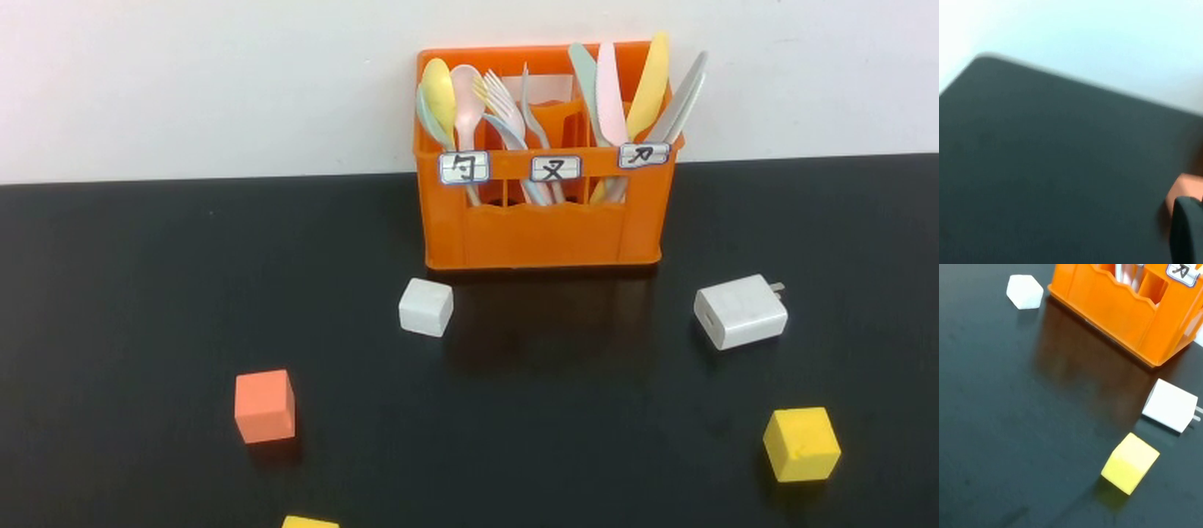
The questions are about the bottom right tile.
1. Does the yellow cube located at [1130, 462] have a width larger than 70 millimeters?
Nope
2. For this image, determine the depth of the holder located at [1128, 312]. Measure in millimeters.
544 millimeters
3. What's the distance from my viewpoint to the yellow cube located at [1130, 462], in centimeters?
37.8 centimeters
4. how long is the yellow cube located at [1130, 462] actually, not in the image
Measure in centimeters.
5.1 centimeters
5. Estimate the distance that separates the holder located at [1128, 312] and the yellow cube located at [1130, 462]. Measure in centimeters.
25.1 centimeters
